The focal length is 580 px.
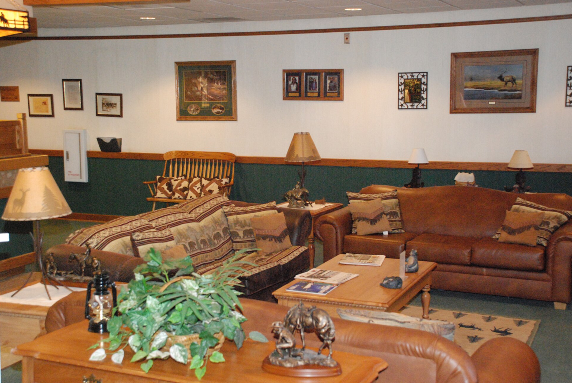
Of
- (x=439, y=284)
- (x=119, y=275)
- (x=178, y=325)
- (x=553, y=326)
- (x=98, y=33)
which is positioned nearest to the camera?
(x=178, y=325)

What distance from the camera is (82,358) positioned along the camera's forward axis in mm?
2028

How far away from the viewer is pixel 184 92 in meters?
8.63

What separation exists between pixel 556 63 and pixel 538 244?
2745mm

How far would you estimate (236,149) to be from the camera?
27.9ft

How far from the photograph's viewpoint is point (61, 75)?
30.3ft

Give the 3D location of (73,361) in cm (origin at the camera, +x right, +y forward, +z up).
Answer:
(-73, 201, -59)

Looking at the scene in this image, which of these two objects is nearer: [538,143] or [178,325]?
[178,325]

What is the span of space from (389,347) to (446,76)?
19.1ft

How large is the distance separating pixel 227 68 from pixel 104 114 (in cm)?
218

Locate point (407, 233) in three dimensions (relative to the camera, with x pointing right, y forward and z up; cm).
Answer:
(128, 614, -44)

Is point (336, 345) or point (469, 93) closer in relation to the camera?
point (336, 345)

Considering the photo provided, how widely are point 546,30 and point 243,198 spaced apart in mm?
4510

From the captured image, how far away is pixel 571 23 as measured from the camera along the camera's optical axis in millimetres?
6749

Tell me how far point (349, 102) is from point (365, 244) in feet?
8.75

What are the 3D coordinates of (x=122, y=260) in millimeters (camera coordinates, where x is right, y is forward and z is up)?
(-973, 3465, -407)

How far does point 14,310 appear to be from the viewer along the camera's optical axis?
329 cm

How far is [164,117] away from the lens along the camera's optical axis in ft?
28.9

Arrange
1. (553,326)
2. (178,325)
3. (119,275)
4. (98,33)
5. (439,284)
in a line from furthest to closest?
1. (98,33)
2. (439,284)
3. (553,326)
4. (119,275)
5. (178,325)

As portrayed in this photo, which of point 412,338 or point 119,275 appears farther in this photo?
point 119,275

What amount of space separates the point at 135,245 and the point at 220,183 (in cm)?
395

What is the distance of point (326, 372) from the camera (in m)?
1.87

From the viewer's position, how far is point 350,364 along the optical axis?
1.95m
